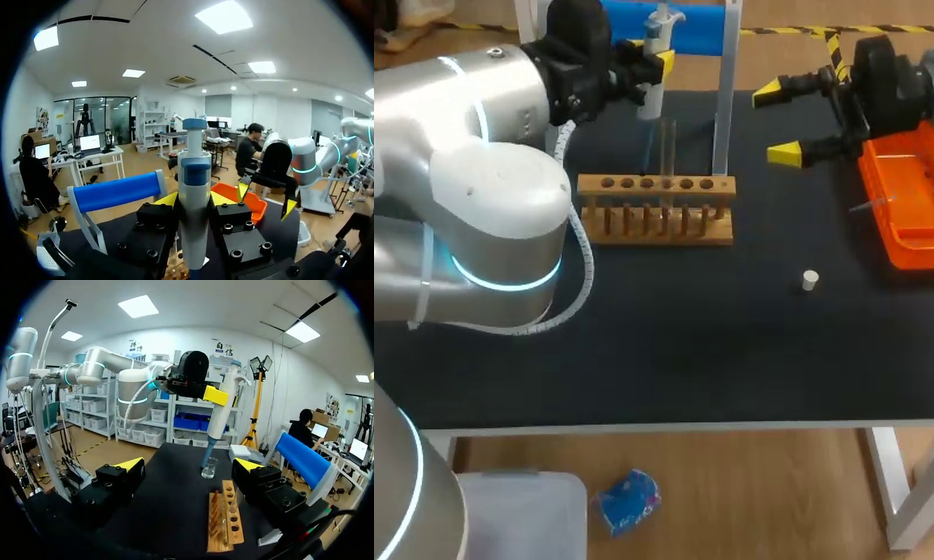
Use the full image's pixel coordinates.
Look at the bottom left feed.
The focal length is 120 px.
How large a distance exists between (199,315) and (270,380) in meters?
1.962

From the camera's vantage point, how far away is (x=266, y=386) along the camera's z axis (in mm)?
2195

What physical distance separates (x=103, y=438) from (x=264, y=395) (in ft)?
11.889

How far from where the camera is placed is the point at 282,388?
2.173 m

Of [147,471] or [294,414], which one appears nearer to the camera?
[147,471]

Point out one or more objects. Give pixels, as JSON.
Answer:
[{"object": "small clear glass beaker", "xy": [209, 468]}]

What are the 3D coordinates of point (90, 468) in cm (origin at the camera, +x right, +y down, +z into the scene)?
(-143.5, 75.9, 122.7)

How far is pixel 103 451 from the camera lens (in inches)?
70.19

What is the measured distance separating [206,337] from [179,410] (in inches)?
65.75

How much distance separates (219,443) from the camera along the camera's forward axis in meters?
2.147

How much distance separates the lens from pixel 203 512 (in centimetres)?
30.7

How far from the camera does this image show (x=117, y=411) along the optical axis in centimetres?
213.7

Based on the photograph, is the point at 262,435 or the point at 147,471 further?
the point at 262,435

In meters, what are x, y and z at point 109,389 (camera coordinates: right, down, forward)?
(-1.681, -0.559, 2.183)

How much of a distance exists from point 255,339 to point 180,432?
2.606m

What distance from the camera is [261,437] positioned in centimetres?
238.0

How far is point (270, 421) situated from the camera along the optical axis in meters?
2.311

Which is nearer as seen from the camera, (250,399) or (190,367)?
(190,367)
